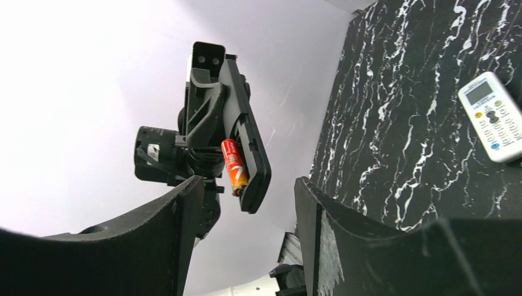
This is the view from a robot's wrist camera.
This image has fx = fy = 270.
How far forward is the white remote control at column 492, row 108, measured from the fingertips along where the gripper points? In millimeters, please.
About 179 millimeters
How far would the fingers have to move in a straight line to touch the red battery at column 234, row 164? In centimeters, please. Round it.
About 2 centimeters
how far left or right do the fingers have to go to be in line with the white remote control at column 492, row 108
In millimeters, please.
Right 313 millimeters
